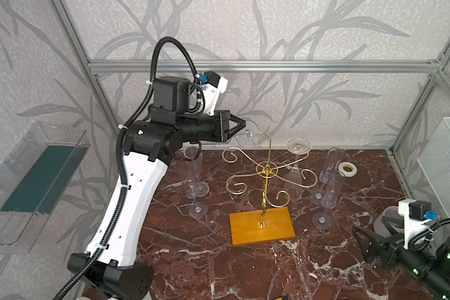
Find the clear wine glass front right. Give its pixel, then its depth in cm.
(321, 220), 100.1 cm
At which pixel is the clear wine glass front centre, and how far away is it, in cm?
(329, 177), 100.1 cm
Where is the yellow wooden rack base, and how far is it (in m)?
(253, 226), 0.982 m
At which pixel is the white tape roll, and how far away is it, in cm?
(351, 174), 115.2 cm
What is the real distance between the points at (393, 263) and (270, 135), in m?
0.766
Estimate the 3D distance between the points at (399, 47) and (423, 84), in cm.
19.6
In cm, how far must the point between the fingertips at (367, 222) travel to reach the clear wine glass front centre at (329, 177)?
36.9
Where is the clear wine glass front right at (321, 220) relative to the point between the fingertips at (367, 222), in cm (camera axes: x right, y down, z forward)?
-1.1, 5.3, 35.5
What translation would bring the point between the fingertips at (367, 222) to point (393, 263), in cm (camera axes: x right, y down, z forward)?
1.9, 6.7, -7.9
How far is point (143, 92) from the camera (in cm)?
106.6
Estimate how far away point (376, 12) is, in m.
0.862
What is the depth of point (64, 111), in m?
0.885
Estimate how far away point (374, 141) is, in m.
1.266
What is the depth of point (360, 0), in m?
0.837
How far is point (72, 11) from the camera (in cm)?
84.2
